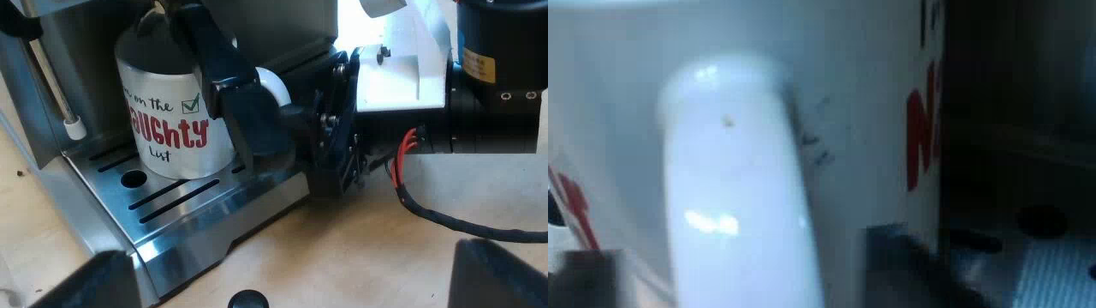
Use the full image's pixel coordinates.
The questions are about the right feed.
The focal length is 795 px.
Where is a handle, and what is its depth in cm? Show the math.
Location: (740, 208)
Opposite edges: (669, 253), (812, 230)
Size in the image = √((812 − 669)² + (253 − 230)²) = 145 px
Physical size ≈ 1.6 cm
Depth = focal length × physical size ÷ size in the image = 795 × 1.6 ÷ 145 = 8.8 cm
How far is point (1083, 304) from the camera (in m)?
0.166
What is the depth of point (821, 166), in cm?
12.1
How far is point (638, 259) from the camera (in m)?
0.141
